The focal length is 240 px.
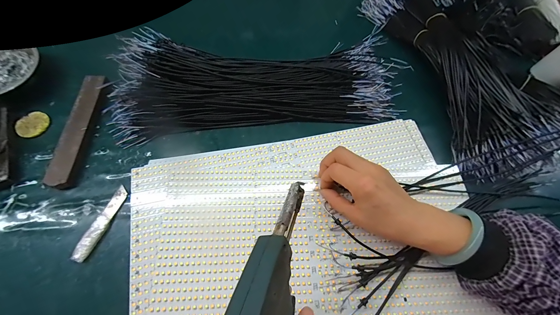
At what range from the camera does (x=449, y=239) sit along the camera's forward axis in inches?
9.92

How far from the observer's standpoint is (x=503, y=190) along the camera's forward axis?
34.1cm

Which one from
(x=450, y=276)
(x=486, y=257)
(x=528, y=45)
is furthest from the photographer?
(x=528, y=45)

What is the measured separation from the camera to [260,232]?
12.14 inches

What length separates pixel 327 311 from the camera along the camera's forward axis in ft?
0.905

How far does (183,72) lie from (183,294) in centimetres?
31.3

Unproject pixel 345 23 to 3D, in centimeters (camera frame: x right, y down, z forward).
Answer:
(14.9, -30.6, 54.8)

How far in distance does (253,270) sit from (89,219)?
11.74 inches

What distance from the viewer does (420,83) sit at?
0.471 meters

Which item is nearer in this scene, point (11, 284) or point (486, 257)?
point (486, 257)

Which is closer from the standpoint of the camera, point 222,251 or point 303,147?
point 222,251

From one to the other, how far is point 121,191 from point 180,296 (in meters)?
0.184

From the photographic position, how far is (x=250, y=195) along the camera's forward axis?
32.7 cm

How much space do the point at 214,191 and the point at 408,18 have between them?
529 mm

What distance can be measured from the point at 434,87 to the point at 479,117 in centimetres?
10.8

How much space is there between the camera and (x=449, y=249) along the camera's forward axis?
0.254 metres

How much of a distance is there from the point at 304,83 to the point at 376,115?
14.4cm

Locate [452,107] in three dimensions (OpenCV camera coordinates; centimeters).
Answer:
(30.9, -8.9, 42.9)

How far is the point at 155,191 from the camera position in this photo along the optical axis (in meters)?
0.319

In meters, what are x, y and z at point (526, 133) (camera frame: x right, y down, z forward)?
(0.376, -0.037, 0.366)

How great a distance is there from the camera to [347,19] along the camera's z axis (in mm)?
555

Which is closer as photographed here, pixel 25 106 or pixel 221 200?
pixel 221 200

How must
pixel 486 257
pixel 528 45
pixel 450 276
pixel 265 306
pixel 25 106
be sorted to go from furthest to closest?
1. pixel 528 45
2. pixel 25 106
3. pixel 450 276
4. pixel 486 257
5. pixel 265 306
